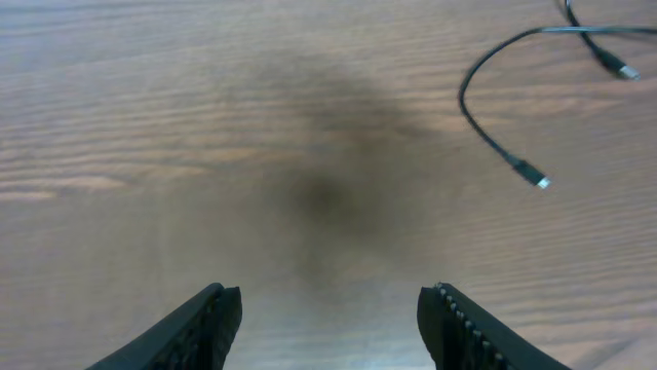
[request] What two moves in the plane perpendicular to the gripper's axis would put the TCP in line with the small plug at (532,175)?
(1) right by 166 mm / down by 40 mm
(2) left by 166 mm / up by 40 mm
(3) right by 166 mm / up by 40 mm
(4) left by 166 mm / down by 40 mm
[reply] (1)
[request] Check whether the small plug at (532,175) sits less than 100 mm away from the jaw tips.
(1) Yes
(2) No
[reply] (2)
